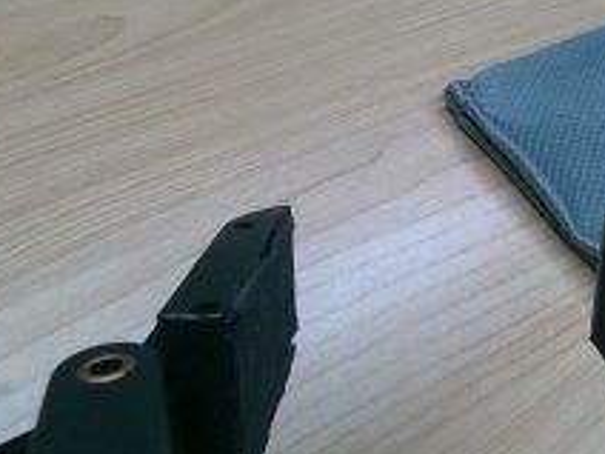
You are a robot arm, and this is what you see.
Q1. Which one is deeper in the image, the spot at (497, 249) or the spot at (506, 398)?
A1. The spot at (497, 249) is the more distant one.

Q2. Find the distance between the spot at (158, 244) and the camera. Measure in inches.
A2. Estimated at 6.9 in.

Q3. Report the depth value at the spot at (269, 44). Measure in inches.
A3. About 9.0 in from the camera.

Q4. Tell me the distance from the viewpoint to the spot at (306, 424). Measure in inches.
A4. Somewhere near 5.9 in.

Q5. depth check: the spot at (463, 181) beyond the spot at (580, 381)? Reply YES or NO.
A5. YES.

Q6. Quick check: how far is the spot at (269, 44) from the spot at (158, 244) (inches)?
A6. roughly 3.6 in

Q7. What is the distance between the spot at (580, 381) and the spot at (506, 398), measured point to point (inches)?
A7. About 0.9 in, straight-line.

